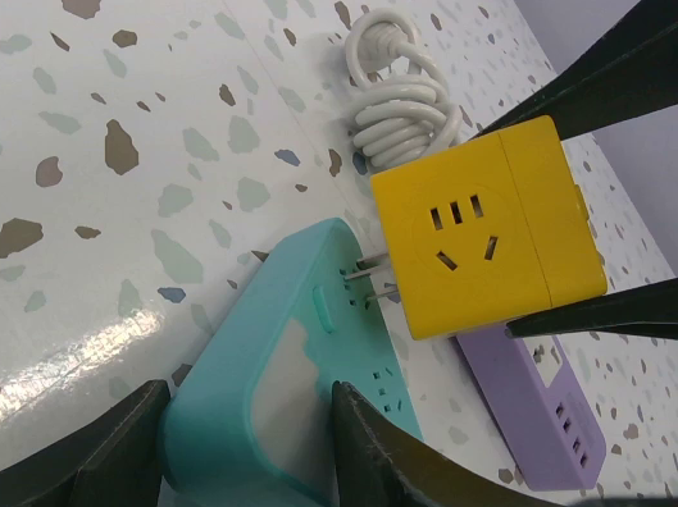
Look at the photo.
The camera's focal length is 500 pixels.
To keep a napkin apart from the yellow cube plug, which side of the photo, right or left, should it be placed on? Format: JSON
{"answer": "left"}
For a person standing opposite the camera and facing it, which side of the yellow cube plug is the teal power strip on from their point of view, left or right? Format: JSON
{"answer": "right"}
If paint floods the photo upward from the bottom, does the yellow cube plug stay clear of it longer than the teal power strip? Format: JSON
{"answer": "yes"}
